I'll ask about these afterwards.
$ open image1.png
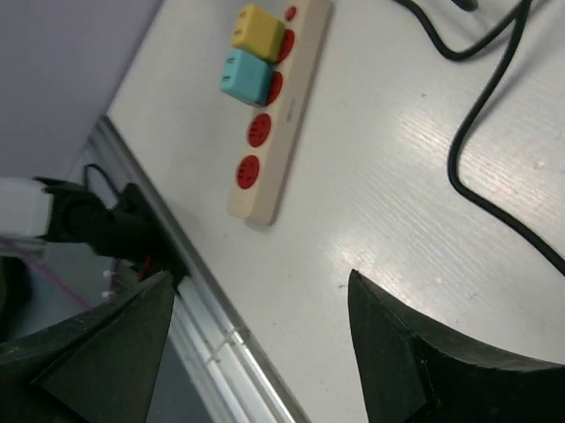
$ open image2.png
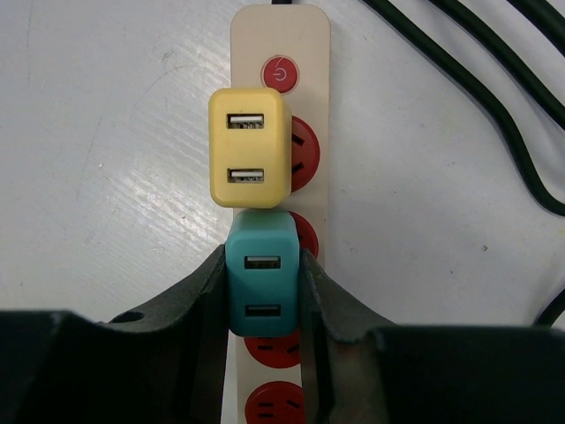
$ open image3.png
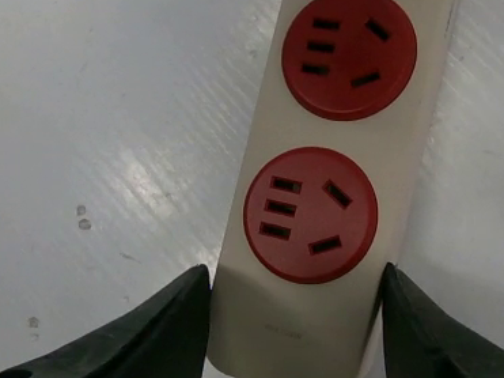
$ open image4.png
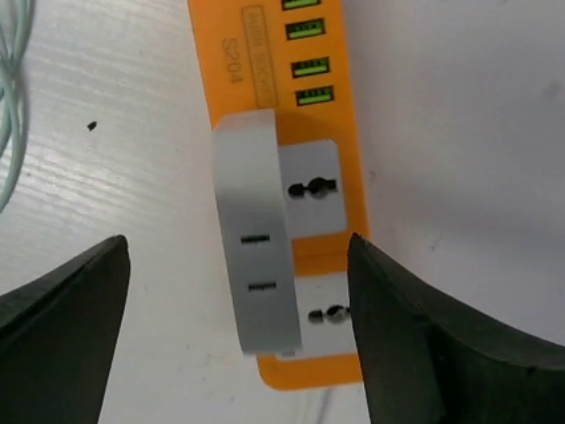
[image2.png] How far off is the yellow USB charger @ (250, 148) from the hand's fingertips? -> Roughly 5.0 cm.
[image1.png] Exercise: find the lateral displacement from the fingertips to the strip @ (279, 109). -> Roughly 1.1 cm right for the strip @ (279, 109).
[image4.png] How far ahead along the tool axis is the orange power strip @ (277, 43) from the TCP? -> It's 6.0 cm.
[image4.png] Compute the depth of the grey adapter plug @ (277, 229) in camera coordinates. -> Depth: 12.6 cm.
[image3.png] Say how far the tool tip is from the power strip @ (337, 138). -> 4.2 cm, roughly.
